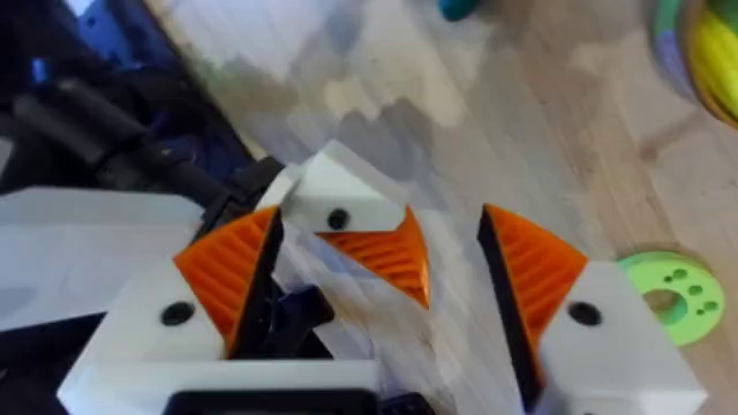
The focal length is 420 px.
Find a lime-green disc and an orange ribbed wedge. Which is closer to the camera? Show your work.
Lime-green disc: at (662, 271), depth ≈ 32.9 cm
Orange ribbed wedge: at (390, 253), depth ≈ 21.6 cm
Depths: 21.6 < 32.9
Answer: orange ribbed wedge
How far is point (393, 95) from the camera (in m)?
0.345
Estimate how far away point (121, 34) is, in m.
0.373
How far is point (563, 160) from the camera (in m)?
0.333
